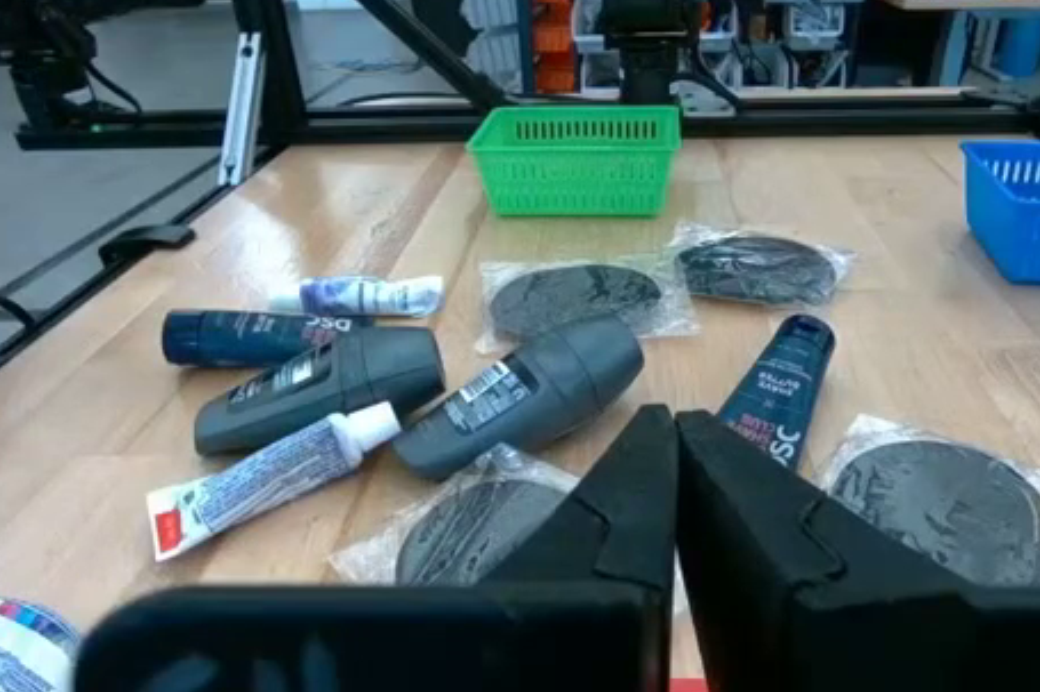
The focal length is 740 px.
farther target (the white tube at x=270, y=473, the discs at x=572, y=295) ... The discs
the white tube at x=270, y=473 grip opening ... 2.4 cm
